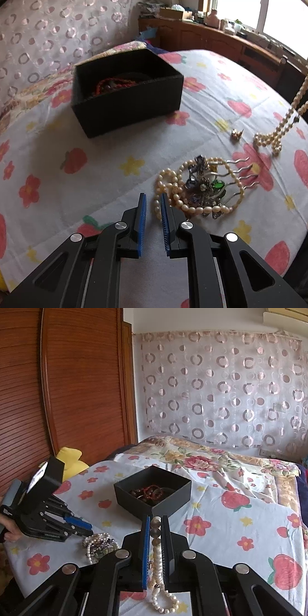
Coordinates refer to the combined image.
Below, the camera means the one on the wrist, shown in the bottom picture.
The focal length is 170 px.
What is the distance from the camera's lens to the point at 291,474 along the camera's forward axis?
92.5 centimetres

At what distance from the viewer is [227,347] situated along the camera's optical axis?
1.534 metres

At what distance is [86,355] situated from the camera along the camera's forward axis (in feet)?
3.091

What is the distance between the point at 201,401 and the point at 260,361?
935 mm

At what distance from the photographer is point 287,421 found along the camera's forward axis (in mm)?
1496

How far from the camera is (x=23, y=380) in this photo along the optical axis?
645 mm

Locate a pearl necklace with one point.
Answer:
(157,565)

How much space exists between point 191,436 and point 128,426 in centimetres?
101.4

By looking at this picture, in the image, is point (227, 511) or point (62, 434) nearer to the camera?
point (227, 511)

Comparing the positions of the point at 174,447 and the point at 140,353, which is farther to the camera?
the point at 140,353

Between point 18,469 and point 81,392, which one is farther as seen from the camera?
point 81,392

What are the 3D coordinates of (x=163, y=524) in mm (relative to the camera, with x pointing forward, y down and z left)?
(105, 40, -6)

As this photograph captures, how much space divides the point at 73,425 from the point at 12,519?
36.79 inches

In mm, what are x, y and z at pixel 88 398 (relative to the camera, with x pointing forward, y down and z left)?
(1070, -450, 447)

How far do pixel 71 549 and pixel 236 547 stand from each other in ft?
1.034

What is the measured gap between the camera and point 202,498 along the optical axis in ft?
1.338

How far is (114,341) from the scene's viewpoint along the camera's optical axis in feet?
3.668

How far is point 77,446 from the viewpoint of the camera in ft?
3.504
